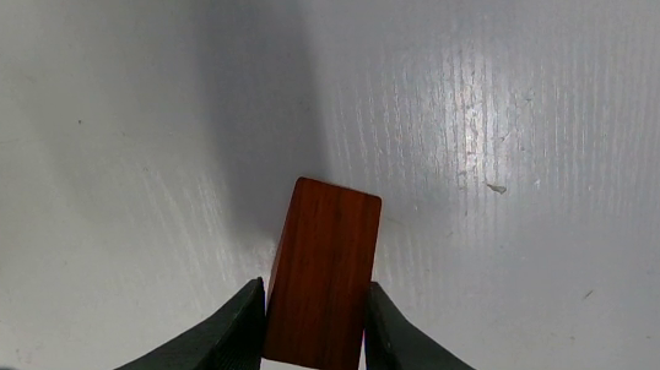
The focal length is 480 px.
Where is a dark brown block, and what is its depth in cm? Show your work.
Pixel: (319, 282)
Endpoints: (308, 367), (334, 186)
Apparent size = sqrt((334 - 308)**2 + (367 - 186)**2) = 183 px
Actual size ~ 5.7 cm
Distance from the camera = focal length * actual size / apparent size = 480 * 5.7 / 183 = 15.0 cm
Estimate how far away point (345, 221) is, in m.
0.155
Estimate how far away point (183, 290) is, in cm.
17.8
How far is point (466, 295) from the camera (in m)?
0.179
